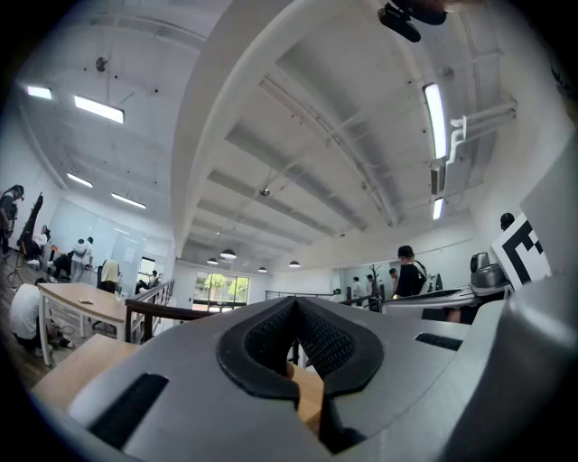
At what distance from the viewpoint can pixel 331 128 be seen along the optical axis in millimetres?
1720

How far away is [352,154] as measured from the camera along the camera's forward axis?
207.6cm

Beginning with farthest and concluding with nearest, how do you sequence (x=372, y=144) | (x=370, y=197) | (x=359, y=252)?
(x=359, y=252) > (x=370, y=197) > (x=372, y=144)

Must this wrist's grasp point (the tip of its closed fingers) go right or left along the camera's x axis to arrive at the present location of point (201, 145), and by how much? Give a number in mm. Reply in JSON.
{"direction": "left", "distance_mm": 785}

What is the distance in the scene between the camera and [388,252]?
14.676 ft

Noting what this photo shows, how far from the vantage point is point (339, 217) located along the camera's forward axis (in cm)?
481.8

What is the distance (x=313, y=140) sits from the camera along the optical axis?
2.178 metres

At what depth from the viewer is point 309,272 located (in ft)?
20.912

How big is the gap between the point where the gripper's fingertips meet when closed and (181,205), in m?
2.112

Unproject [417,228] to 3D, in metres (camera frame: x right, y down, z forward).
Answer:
(4.566, -0.036, 3.968)

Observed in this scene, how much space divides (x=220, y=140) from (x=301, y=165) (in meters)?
1.644

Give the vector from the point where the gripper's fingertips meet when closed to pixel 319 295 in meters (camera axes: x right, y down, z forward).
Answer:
(1.177, 2.884, 5.571)

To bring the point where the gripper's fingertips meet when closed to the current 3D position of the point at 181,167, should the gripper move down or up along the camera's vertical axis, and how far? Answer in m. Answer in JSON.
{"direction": "up", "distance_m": 0.624}

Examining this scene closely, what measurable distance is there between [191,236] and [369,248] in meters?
7.961

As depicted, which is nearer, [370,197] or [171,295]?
[370,197]

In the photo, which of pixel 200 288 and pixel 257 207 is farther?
pixel 200 288

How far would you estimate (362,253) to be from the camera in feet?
16.811

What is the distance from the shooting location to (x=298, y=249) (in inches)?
280.51

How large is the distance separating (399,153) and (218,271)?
25.316 feet

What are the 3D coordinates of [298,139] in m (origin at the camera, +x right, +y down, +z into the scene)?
(0.105, -1.622, 2.185)

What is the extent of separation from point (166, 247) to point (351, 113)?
21.340 ft

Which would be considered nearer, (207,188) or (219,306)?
(207,188)

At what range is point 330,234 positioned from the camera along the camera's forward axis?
5.968 m

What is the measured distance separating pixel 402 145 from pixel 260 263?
26.213ft

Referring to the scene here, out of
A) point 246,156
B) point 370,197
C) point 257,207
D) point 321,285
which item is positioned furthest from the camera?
point 321,285

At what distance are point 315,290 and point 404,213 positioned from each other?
4752 mm

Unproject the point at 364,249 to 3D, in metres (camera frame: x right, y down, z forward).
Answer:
(2.899, 0.801, 5.128)
